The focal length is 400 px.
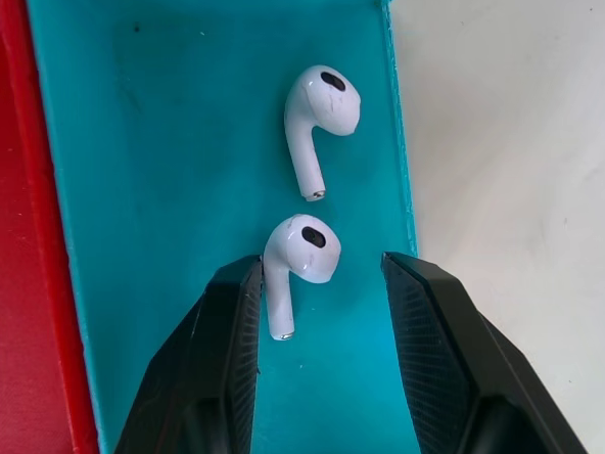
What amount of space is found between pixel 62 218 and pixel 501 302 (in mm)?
140

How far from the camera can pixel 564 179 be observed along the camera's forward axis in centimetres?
14.3

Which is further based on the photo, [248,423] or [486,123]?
[486,123]

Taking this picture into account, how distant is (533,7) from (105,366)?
170 mm

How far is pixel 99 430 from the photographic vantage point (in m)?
0.084

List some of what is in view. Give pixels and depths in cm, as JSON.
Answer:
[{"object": "blue tray", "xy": [185, 142], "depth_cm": 12.0}]

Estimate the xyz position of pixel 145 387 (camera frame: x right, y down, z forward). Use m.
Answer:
(-0.024, 0.025, 0.061)

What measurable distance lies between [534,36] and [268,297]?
0.126 metres

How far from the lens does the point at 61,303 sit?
8.1cm

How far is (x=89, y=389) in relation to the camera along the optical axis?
8.3cm

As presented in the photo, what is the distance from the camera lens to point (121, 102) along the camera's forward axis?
0.377 feet

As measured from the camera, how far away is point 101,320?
89 mm

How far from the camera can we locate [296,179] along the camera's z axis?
4.85 inches

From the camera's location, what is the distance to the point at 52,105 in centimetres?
8.1

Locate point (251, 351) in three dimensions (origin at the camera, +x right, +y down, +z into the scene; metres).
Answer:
(-0.010, 0.024, 0.079)

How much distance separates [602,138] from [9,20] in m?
0.177

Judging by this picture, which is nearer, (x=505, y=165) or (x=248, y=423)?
(x=248, y=423)
